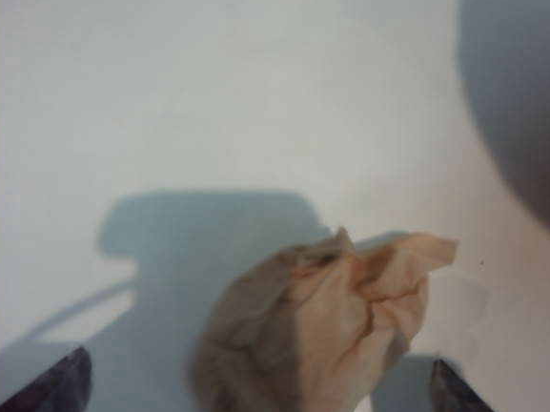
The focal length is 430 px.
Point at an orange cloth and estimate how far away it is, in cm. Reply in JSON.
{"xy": [304, 335], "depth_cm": 12.1}
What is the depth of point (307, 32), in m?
0.21
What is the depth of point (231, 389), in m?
0.12
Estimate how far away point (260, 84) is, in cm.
19.8
